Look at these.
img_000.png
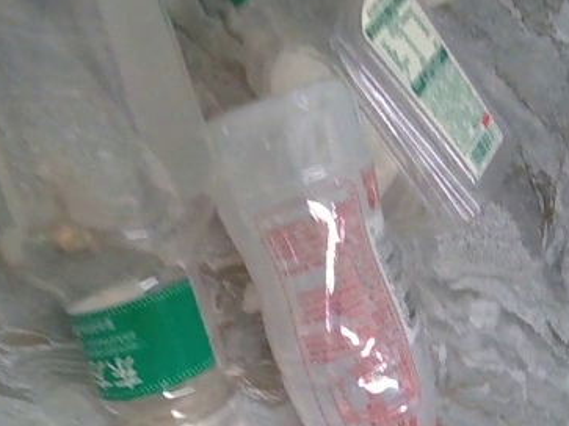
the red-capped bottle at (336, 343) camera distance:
7.9 in
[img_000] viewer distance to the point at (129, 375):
6.5 in
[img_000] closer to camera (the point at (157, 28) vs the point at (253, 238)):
the point at (157, 28)
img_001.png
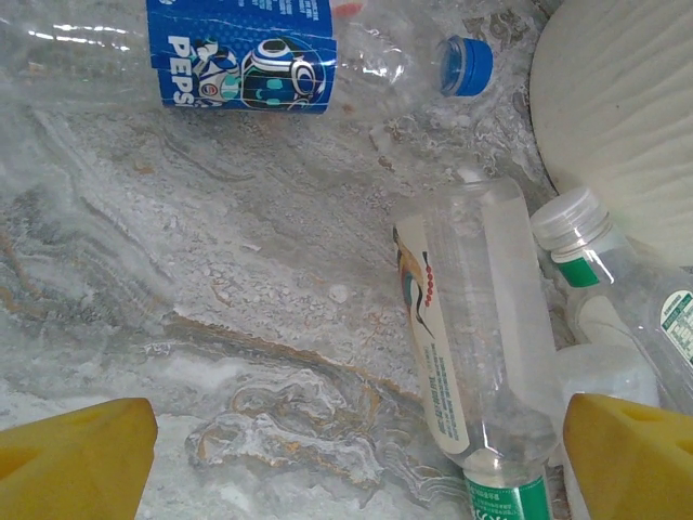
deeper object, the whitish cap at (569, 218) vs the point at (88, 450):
the whitish cap at (569, 218)
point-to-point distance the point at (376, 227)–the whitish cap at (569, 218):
4.4 in
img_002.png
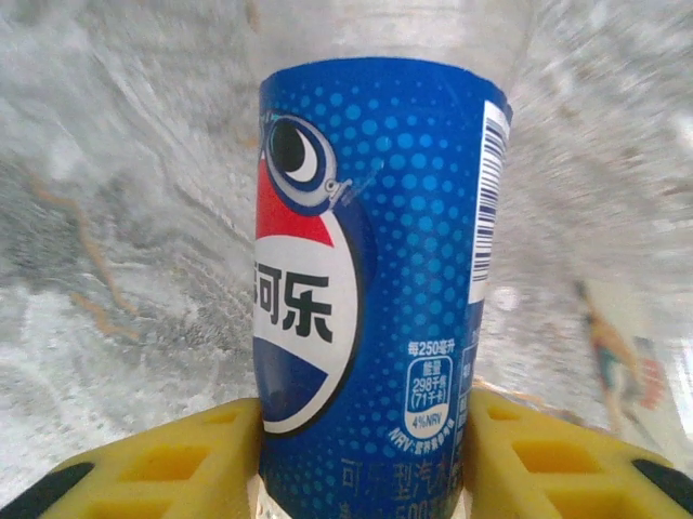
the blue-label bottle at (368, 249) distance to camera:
2.3 in
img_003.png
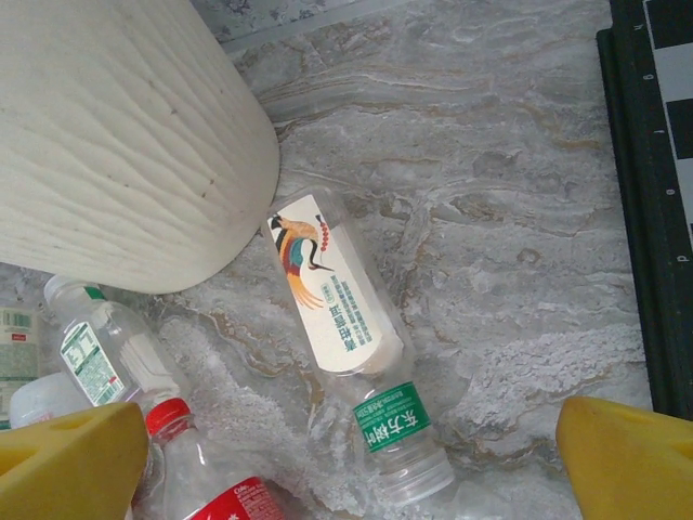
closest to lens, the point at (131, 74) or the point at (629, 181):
the point at (131, 74)
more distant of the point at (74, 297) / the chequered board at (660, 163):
the point at (74, 297)
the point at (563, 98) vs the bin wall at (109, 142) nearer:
the bin wall at (109, 142)
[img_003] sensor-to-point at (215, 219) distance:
12.5 in
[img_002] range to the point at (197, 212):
6.3 in
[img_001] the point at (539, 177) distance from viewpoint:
11.2 in
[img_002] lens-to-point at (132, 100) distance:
6.1 in
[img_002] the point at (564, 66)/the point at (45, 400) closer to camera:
the point at (45, 400)
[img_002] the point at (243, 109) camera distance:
6.3 in
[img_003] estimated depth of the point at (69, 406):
12.4 in
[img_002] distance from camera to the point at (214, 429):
2.9 in
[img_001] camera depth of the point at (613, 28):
8.7 in
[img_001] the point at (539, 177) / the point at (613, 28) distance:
3.7 in
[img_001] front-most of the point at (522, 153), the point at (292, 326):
the point at (292, 326)
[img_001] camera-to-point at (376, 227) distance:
9.8 in
